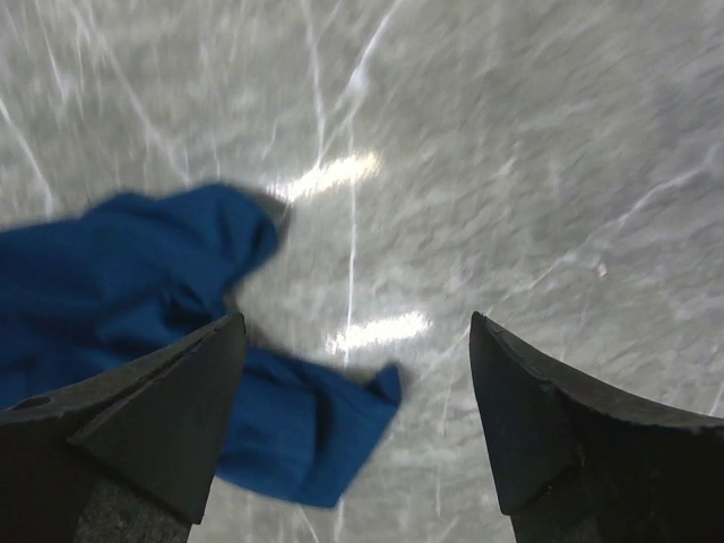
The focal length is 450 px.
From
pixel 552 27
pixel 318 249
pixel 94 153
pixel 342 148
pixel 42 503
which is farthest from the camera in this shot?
pixel 94 153

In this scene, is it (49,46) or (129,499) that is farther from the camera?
(49,46)

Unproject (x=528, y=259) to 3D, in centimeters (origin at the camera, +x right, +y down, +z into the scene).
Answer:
(9.7, -0.6, 27.4)

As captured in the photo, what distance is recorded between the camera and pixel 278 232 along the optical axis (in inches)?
12.14

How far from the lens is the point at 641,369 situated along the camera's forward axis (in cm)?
27.4

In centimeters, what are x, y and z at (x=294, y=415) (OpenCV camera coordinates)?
(-5.4, 10.4, 31.4)

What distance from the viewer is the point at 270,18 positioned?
27.4 centimetres

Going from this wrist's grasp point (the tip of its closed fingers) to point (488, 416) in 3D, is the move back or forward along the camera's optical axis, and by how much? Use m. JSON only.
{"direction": "back", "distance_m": 0.025}

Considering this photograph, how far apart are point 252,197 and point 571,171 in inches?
8.03

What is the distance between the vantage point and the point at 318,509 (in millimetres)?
362

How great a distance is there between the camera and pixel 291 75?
28.0 cm

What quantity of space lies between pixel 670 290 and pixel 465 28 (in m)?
0.19

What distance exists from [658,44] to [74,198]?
403mm

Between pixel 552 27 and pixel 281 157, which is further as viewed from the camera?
pixel 281 157

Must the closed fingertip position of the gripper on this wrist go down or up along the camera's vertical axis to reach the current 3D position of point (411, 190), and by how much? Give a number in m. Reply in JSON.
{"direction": "up", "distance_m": 0.068}

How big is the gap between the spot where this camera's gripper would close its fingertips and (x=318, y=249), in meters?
0.16

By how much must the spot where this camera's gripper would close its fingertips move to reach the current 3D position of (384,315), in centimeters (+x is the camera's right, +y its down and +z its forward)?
(1.4, 1.3, 15.6)

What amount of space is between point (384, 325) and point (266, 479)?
0.15 meters

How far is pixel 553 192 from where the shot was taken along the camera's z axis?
0.856 ft

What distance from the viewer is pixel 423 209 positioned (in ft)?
0.92

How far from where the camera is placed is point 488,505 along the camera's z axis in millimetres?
323

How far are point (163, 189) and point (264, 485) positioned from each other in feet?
0.77

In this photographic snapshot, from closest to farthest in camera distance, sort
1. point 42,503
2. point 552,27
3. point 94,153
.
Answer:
point 42,503 → point 552,27 → point 94,153

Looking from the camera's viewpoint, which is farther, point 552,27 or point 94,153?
point 94,153

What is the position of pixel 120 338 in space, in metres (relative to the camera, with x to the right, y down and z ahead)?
(-0.180, 0.050, 0.317)

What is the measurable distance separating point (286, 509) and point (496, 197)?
302 mm

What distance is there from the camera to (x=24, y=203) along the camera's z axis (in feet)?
1.17
